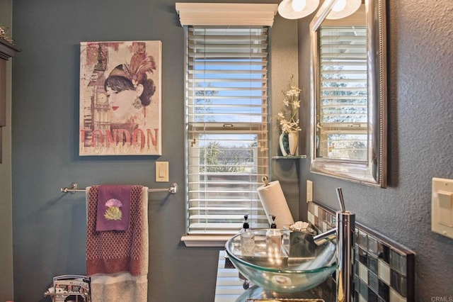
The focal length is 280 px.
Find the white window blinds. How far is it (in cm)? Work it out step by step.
Position in the image: (225, 127)
Edges: (222, 233), (228, 26)
Span in the image = sqrt((228 - 222)^2 + (233 - 26)^2) = 207 px
Physical span ≈ 116.9 cm
Distance from the camera = focal length * physical span / span in the image = 280 * 116.9 / 207 = 158.1 cm
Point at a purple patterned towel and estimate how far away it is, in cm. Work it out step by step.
Position in the image: (113, 208)
Edges: (110, 230), (117, 186)
Span in the image = sqrt((117 - 110)^2 + (230 - 186)^2) = 45 px
Physical span ≈ 23.1 cm
Distance from the camera = focal length * physical span / span in the image = 280 * 23.1 / 45 = 143.7 cm
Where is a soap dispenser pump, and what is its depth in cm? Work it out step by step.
Position in the image: (247, 237)
Edges: (245, 214), (248, 254)
Span in the image = sqrt((248 - 245)^2 + (254 - 214)^2) = 40 px
Physical span ≈ 16.1 cm
Distance from the camera = focal length * physical span / span in the image = 280 * 16.1 / 40 = 112.7 cm
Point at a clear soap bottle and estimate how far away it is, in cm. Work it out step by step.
Position in the image: (274, 240)
Edges: (272, 215), (276, 259)
Span in the image = sqrt((276 - 272)^2 + (259 - 215)^2) = 44 px
Physical span ≈ 17.8 cm
Distance from the camera = focal length * physical span / span in the image = 280 * 17.8 / 44 = 113.3 cm
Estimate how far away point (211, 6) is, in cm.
150.2
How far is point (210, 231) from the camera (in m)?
1.551
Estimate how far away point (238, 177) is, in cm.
157.8
